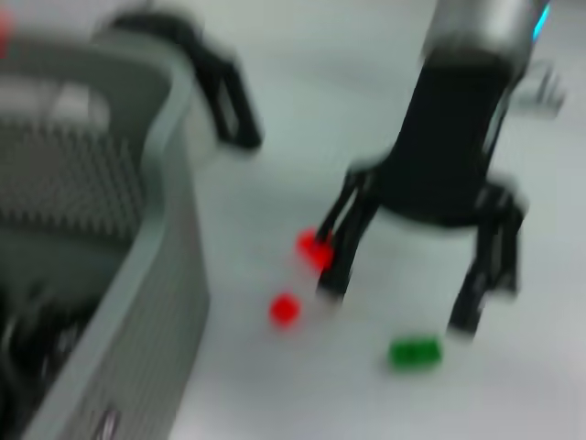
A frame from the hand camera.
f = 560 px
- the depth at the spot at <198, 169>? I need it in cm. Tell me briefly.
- It's about 52.7 cm away.
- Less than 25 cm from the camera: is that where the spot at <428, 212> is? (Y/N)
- N
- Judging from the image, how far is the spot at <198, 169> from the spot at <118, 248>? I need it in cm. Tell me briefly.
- It's about 14.7 cm.
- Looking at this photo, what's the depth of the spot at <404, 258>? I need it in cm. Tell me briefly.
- It's about 45.3 cm away.
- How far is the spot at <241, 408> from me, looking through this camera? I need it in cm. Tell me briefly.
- The camera is 36.3 cm from the spot at <241, 408>.
